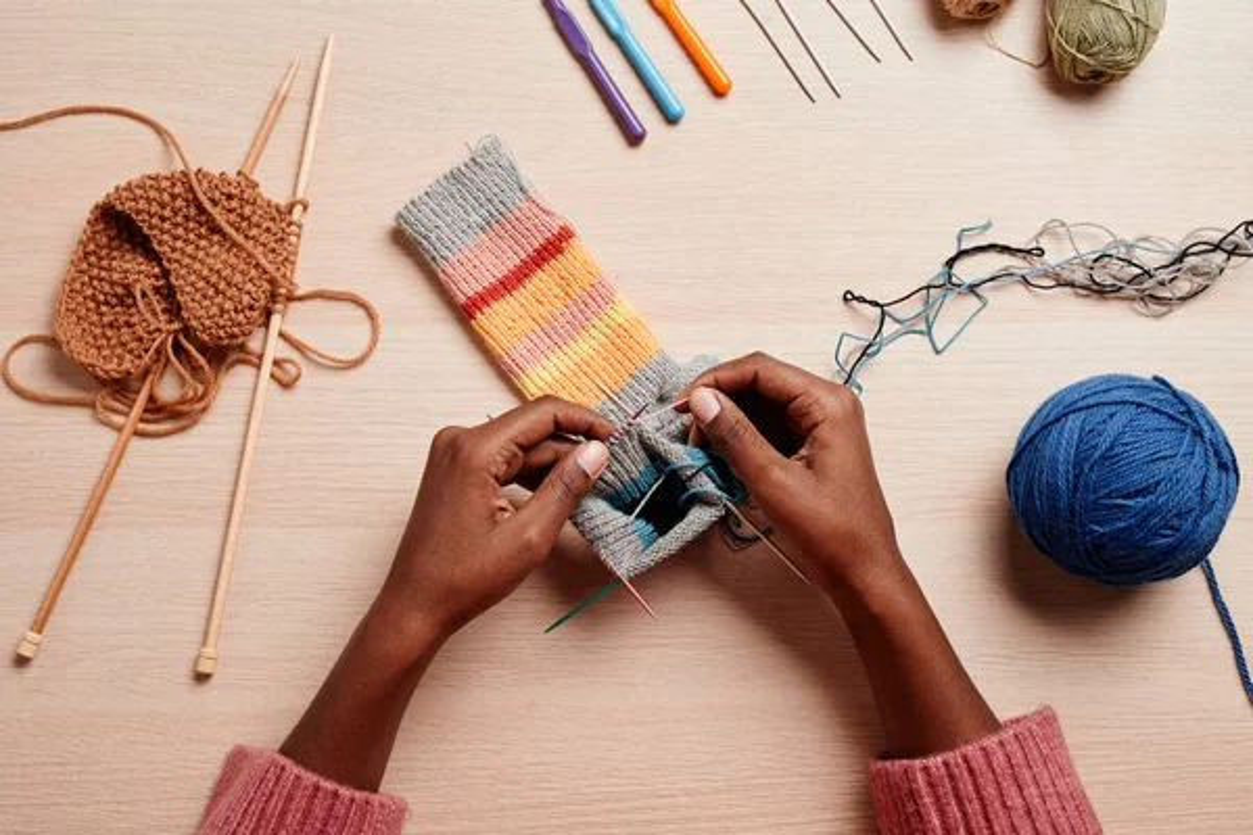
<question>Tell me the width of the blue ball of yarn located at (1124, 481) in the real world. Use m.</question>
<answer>Just about 0.116 metres.</answer>
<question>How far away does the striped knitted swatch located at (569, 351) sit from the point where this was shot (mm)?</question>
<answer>It's about 858 millimetres away.</answer>
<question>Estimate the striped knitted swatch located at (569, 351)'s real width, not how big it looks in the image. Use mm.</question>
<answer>74 millimetres or so.</answer>
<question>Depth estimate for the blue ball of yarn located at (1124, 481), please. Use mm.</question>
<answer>About 780 millimetres from the camera.</answer>
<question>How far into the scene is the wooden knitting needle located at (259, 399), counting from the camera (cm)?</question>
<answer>Around 84.6 centimetres.</answer>
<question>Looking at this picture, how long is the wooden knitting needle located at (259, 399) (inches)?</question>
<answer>13.4 inches, roughly.</answer>
